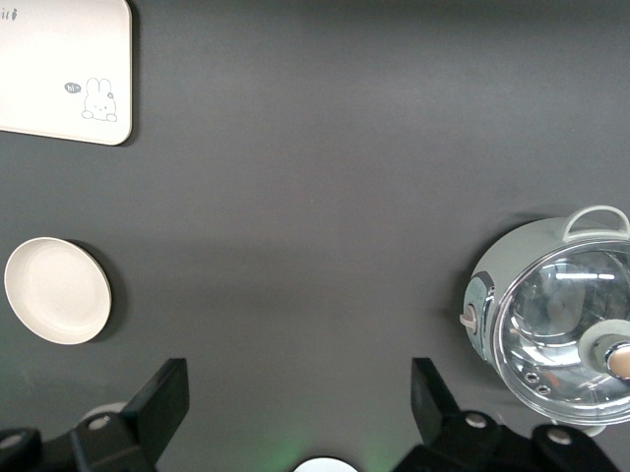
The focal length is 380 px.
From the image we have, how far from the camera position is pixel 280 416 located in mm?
690

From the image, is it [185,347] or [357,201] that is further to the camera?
[185,347]

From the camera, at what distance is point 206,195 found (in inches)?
23.89

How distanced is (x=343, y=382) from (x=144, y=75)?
590 mm

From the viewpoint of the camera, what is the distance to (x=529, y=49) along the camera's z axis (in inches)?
19.71

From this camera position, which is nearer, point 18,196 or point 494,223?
point 494,223

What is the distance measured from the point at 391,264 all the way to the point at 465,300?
12.0 cm

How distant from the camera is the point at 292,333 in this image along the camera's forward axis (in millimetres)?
646

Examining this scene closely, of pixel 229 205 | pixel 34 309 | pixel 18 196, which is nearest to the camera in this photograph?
pixel 229 205

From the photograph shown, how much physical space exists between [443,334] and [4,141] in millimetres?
793

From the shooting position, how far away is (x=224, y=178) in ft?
1.957

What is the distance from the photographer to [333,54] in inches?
21.00

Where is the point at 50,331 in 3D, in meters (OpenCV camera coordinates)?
(-0.494, 0.175, 0.698)

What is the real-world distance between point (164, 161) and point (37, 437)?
0.552 metres

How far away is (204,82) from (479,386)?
2.142 feet

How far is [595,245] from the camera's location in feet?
1.415

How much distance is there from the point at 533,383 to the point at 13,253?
855mm

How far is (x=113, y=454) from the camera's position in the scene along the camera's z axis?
91mm

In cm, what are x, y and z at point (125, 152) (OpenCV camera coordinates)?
(-30.9, -13.6, 60.8)

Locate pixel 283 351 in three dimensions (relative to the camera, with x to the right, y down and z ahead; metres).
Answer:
(-0.058, 0.197, 0.657)

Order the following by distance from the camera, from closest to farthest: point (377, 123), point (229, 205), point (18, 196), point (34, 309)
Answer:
point (377, 123)
point (229, 205)
point (18, 196)
point (34, 309)

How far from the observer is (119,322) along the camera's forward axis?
687 mm
